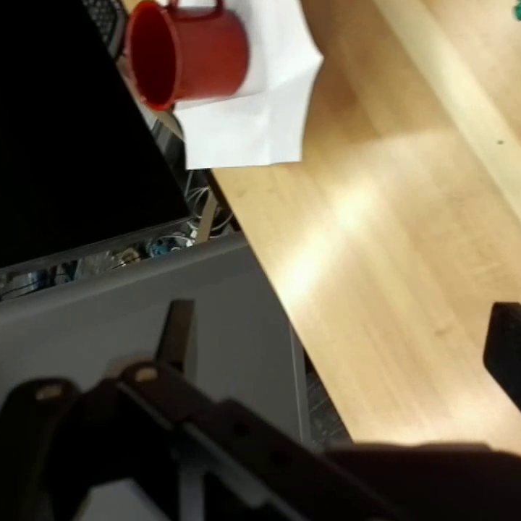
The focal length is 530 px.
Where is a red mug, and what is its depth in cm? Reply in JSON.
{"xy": [184, 40], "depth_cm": 43.1}
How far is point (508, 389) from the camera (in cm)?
14.9
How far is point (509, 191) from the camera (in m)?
0.33
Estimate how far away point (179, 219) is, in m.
0.98
